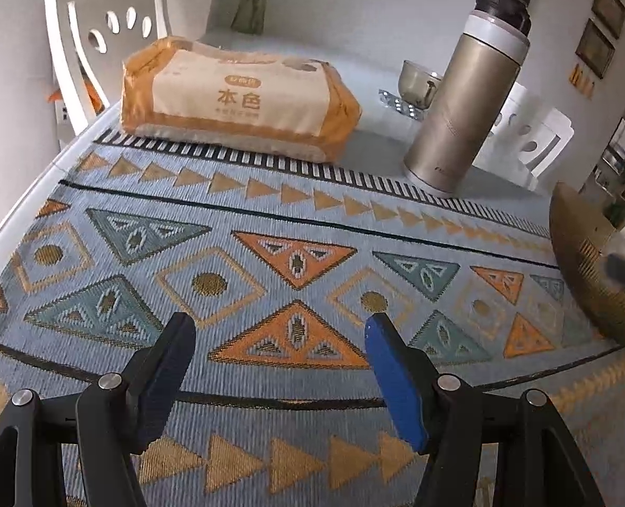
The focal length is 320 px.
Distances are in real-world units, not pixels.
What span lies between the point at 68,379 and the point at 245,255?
0.12 m

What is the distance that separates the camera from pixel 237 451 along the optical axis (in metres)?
0.12

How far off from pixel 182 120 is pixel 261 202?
0.309 ft

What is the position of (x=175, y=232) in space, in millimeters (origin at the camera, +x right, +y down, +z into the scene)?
(-83, -12, 184)

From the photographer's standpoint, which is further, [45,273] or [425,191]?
[425,191]

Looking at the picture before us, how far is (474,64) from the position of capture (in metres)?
0.23

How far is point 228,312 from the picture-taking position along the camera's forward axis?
0.528 feet

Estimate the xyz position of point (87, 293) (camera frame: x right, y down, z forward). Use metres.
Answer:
(-0.114, 0.022, 0.135)

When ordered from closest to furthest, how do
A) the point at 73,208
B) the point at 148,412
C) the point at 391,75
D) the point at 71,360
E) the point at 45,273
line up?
the point at 148,412 → the point at 71,360 → the point at 45,273 → the point at 73,208 → the point at 391,75

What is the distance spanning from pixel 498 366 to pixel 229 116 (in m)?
0.27

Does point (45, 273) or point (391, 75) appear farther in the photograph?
point (391, 75)

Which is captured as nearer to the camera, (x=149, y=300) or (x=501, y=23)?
(x=149, y=300)

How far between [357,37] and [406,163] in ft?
2.44

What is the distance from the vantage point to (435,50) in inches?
34.02

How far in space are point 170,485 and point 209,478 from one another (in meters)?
0.02

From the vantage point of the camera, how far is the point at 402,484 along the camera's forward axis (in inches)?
4.83

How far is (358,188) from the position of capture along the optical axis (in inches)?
11.16

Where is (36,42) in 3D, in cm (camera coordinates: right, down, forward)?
(-75.6, -59.0, 49.7)

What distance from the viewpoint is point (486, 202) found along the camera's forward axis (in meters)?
0.36

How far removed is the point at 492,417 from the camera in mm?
70

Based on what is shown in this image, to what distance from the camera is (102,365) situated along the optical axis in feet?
0.38

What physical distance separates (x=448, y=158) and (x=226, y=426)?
30.0 cm

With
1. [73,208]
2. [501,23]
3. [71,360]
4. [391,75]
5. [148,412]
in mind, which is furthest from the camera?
[391,75]
